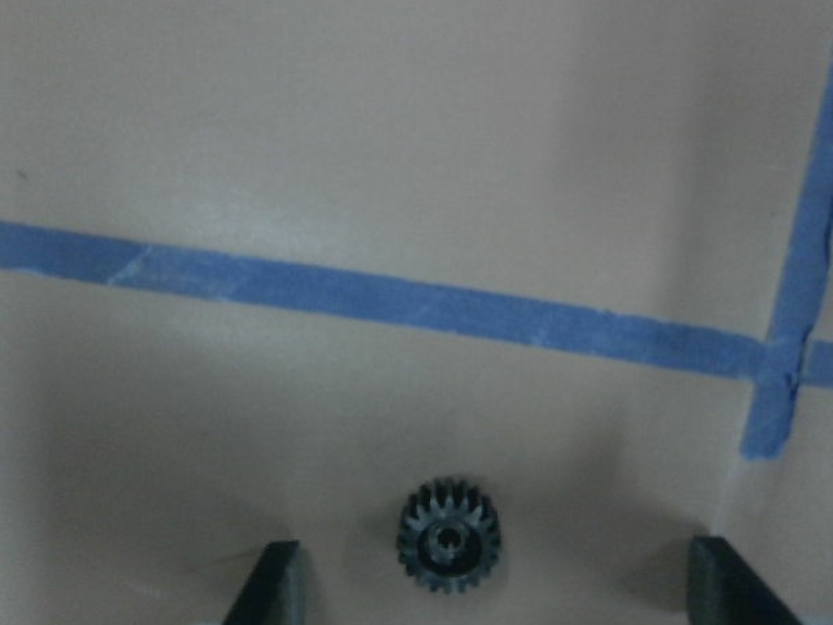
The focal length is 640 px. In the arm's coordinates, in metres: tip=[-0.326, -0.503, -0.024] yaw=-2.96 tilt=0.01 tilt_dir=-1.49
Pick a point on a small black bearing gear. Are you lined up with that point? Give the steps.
Small black bearing gear: pixel (451, 537)
Going straight down, the gripper lands at: (491, 552)
Error right in the picture ≈ -0.010 m
Error up in the picture ≈ 0.013 m
Picture right, in the arm's axes = (cos(yaw), sin(yaw)) = (cos(-2.96), sin(-2.96)) = (-0.984, -0.181)
Picture up, in the arm's axes = (-sin(yaw), cos(yaw)) = (0.181, -0.984)
Move = error right × picture right + error up × picture up = -0.010 × (-0.984, -0.181) + 0.013 × (0.181, -0.984) = (0.012, -0.011) m
Goal = tip + move = (-0.326, -0.503) + (0.012, -0.011) = (-0.314, -0.514) m
Distance to move = √(0.012² + (-0.011)²) = 0.016 m
Lined up (within 0.02 m)? 0.016 < 0.02, so yes
